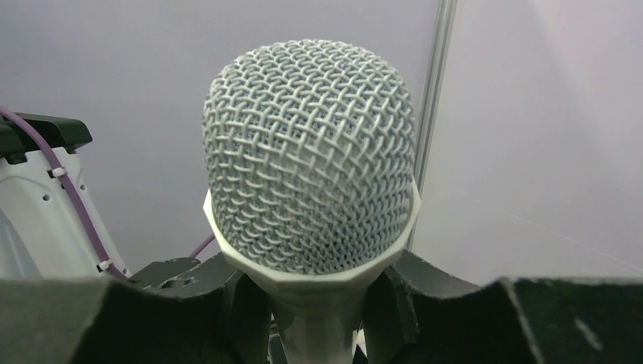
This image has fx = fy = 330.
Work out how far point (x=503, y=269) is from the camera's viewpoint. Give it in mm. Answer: 690 millimeters.
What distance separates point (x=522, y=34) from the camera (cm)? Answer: 62.2 centimeters.
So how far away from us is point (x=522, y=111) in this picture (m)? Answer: 0.632 meters.
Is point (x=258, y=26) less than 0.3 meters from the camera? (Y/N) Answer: N.
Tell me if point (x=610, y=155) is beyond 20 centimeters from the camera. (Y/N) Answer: Y.
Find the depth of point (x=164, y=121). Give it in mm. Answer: 627 millimeters.
